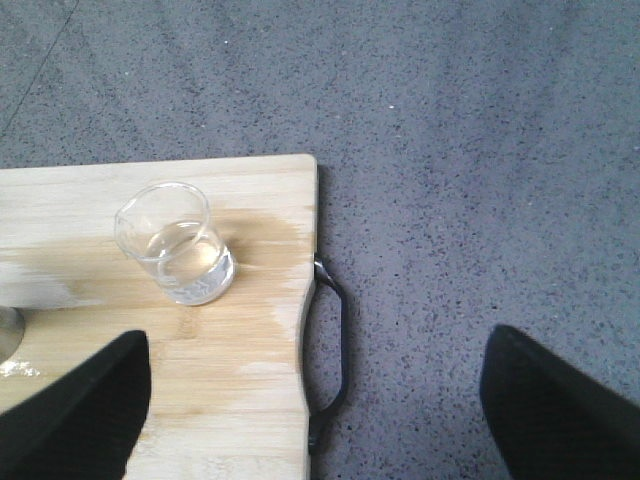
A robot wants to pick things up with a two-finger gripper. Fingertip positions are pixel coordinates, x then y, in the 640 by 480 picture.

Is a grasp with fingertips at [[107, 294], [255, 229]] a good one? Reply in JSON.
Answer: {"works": true}

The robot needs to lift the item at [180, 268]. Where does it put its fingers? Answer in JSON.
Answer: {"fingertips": [[116, 272], [239, 224]]}

